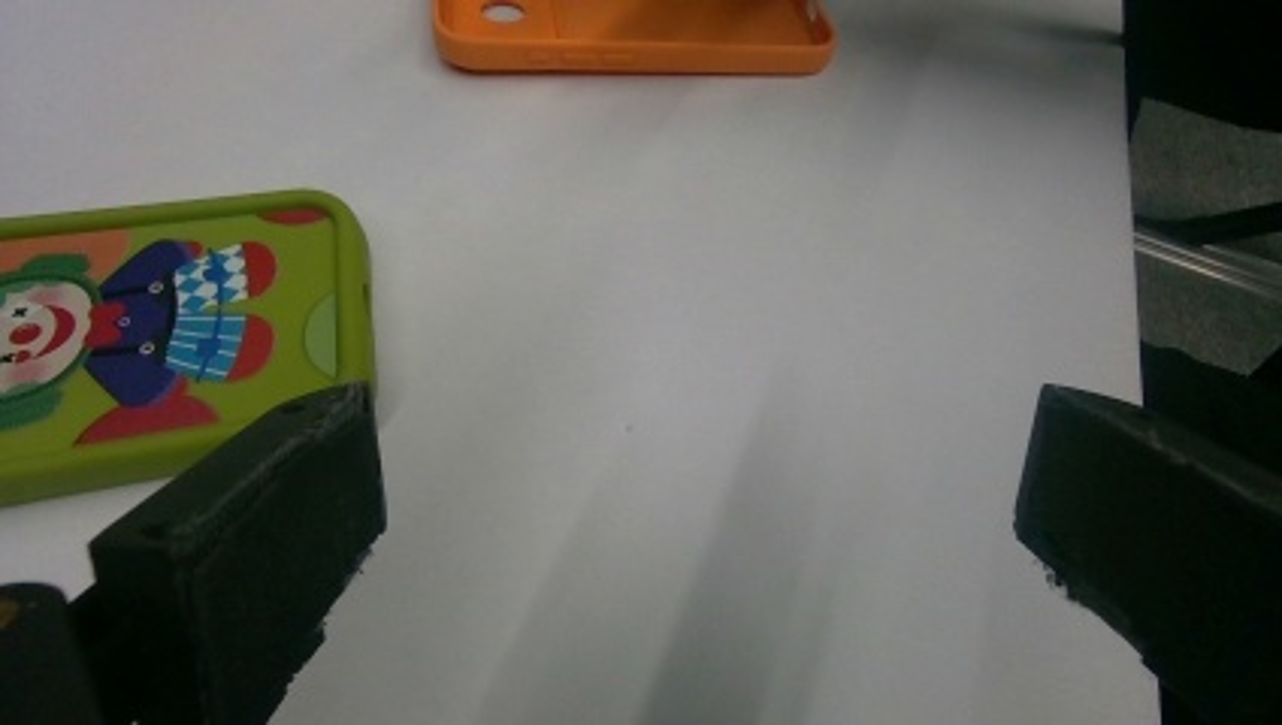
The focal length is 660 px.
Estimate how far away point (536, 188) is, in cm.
20.4
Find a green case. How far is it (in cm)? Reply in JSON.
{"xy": [185, 309], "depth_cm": 15.5}
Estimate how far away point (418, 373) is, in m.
0.164
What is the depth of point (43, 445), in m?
0.134
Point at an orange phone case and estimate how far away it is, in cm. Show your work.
Pixel: (585, 37)
Endpoints: (436, 37), (832, 37)
Span in pixels = 832 - 436 = 396 px
Real span ≈ 15.1 cm
Distance from the camera = focal length * real span / span in pixels = 660 * 15.1 / 396 = 25.2 cm
